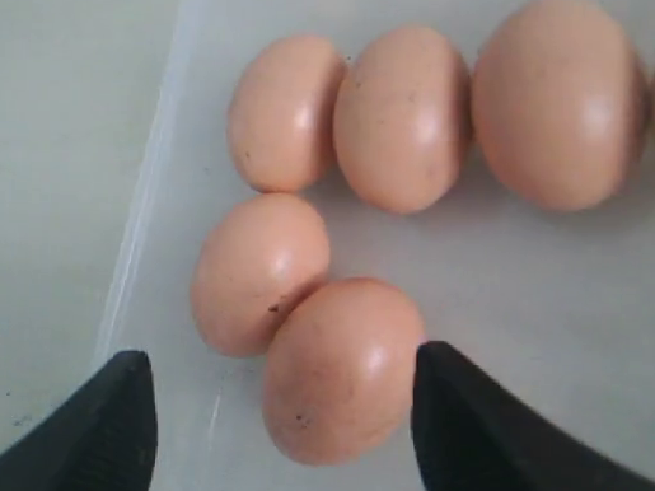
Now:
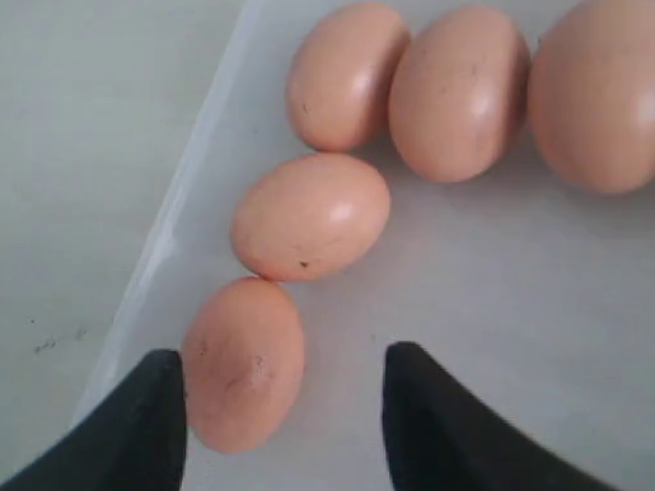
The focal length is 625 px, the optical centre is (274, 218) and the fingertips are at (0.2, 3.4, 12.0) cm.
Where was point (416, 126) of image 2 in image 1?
[363, 160]
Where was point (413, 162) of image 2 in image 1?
[368, 196]
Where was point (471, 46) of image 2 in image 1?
[404, 72]
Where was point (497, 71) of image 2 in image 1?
[438, 94]
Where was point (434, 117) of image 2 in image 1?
[378, 151]
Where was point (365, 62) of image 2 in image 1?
[303, 100]
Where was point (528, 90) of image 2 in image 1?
[472, 110]
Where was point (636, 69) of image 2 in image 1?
[578, 79]
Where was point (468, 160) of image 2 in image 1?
[423, 189]
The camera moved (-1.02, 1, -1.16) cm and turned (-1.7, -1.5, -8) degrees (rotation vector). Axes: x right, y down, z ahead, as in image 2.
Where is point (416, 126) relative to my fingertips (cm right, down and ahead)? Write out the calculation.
In image 1: (363, 160)
Lens distortion: small
With the camera's turn undone = (363, 160) rotated by (1.7, 1.5, 8) degrees = (389, 155)
Disparity in y = 155 − 126 = 29 px
Pixels from centre = 155 − 218 = -63 px
Depth = (focal length × move down − pixels from centre × move ahead) ÷ disparity = (625 × 1 − (-63) × (-1.16)) ÷ 29 = (625 − 73.08) ÷ 29 = 551.92 ÷ 29 = 19.0 cm
Right of the camera = (x − centre x) × depth ÷ focal length = (416 − 274) × 19.0 ÷ 625 = 4.3 cm
Down from the camera = (y − centre y) × depth ÷ focal length = (126 − 218) × 19.0 ÷ 625 = -2.8 cm
Offset = (right, down, depth) − fingertips = (4.3, -2.8, 19.0) − (0.2, 3.4, 12.0) = (4.1, -6.2, 7.0) cm
Would the fingertips close on that exact spot? no
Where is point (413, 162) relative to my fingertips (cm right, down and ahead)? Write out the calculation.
In image 1: (368, 196)
Lens distortion: small
With the camera's turn undone = (368, 196) rotated by (1.7, 1.5, 8) degrees = (388, 192)
Disparity in y = 192 − 162 = 30 px
Pixels from centre = 192 − 218 = -26 px
Depth = (focal length × move down − pixels from centre × move ahead) ÷ disparity = (625 × 1 − (-26) × (-1.16)) ÷ 30 = (625 − 30.16) ÷ 30 = 594.84 ÷ 30 = 19.8 cm
Right of the camera = (x − centre x) × depth ÷ focal length = (413 − 274) × 19.8 ÷ 625 = 4.4 cm
Down from the camera = (y − centre y) × depth ÷ focal length = (162 − 218) × 19.8 ÷ 625 = -1.8 cm
Offset = (right, down, depth) − fingertips = (4.4, -1.8, 19.8) − (0.2, 3.4, 12.0) = (4.2, -5.2, 7.8) cm
Would the fingertips close on that exact spot? no
